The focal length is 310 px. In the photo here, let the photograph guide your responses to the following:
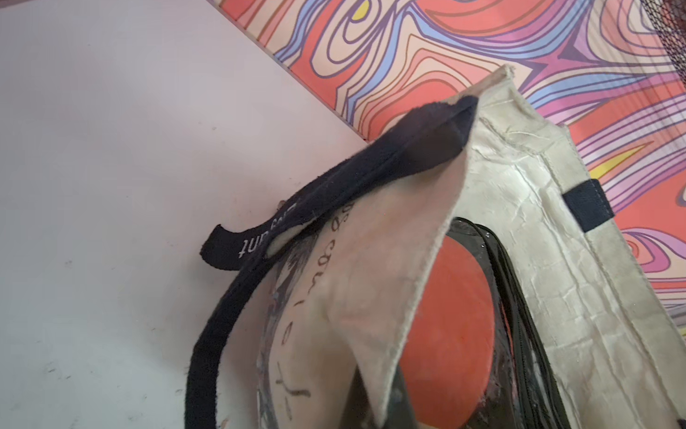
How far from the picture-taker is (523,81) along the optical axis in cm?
45.3

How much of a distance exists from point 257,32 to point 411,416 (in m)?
0.55

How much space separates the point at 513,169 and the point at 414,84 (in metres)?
0.28

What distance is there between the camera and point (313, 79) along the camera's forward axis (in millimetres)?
524

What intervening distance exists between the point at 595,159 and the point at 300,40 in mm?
535

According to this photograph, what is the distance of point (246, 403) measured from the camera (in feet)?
0.83

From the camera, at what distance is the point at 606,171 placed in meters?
0.51

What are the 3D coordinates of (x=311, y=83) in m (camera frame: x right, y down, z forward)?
(-0.050, -0.208, 0.529)

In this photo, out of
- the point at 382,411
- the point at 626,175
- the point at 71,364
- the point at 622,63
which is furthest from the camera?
the point at 626,175

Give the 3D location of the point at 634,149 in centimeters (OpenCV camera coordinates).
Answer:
(49.3, -10.3, 48.0)

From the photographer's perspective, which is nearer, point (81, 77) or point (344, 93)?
point (81, 77)

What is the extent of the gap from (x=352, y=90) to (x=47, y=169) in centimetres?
39.5

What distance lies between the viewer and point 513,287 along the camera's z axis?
30.5 cm

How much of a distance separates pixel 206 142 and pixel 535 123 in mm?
310

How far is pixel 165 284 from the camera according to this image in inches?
10.06

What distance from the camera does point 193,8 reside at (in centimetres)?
41.9

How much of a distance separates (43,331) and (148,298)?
0.176 feet

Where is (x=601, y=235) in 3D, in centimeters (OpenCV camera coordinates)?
(23.0, 1.7, 25.7)

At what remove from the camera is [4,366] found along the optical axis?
0.19 metres

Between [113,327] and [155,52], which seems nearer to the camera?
[113,327]

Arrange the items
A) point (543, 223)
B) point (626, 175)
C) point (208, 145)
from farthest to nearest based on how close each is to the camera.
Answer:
point (626, 175) → point (208, 145) → point (543, 223)

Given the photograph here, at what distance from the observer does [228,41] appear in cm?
43.1

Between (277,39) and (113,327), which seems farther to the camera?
(277,39)
